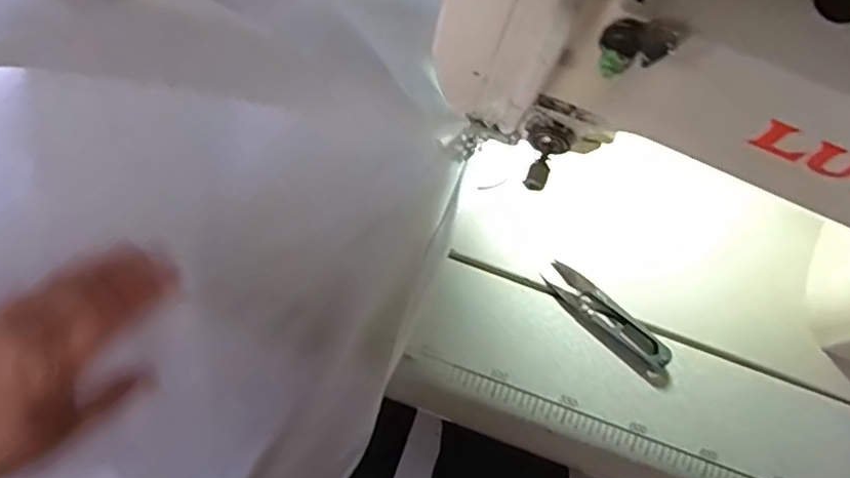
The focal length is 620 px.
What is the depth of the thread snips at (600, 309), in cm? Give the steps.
Opposite edges: (551, 263), (671, 359)
True span ≈ 10.8 cm
Apparent span = √((671 - 551)² + (359 - 263)²) = 154 px
Depth = focal length × true span / apparent span = 620 × 10.8 / 154 = 43.5 cm
